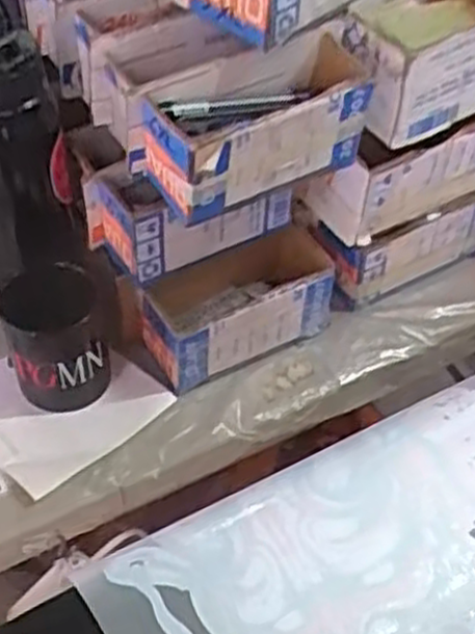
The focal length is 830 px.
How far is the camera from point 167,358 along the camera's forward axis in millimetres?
719

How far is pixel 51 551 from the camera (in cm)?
64.6

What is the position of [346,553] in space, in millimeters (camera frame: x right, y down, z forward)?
(64, 138, 470)

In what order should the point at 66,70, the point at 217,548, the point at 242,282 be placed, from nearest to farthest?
the point at 217,548 → the point at 66,70 → the point at 242,282

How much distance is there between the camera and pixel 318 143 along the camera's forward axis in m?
0.642

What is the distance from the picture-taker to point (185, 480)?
26.64 inches

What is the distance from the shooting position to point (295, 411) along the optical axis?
0.716m

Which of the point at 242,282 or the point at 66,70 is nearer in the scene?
the point at 66,70

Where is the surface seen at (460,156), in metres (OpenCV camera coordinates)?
(0.184, -0.128, 0.736)

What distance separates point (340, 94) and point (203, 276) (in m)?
0.197

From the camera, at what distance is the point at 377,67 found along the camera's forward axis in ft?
2.170

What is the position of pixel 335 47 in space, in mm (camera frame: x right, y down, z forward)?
(72, -196, 675)

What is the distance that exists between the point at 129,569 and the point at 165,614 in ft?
0.118

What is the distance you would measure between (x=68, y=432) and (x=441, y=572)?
343mm

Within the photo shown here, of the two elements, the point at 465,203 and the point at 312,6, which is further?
the point at 465,203

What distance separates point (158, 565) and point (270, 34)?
371mm

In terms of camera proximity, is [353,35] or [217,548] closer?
[217,548]

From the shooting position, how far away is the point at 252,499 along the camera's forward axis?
1.671 feet

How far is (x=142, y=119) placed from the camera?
606 mm

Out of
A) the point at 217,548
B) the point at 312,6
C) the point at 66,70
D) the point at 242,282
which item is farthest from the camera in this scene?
the point at 242,282

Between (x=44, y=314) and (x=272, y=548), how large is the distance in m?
0.320

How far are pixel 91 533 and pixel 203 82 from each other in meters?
0.352

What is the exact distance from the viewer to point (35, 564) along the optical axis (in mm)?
644
